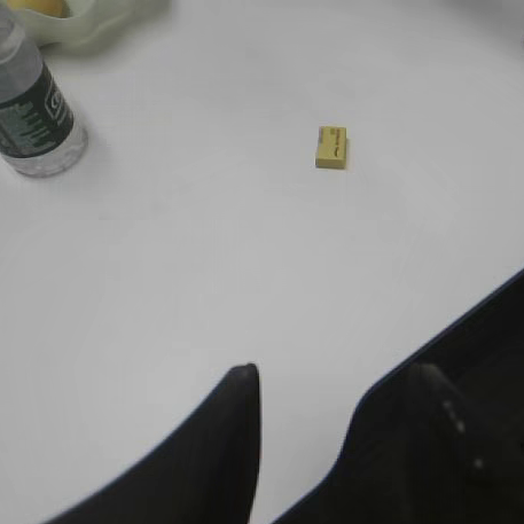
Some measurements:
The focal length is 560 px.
In this photo, is the gripper on the right or the left side of the bottle?
[A] left
[B] right

B

Straight-line distance from the fingertips of the gripper to the eraser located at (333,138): at most 14 cm?
[A] No
[B] Yes

A

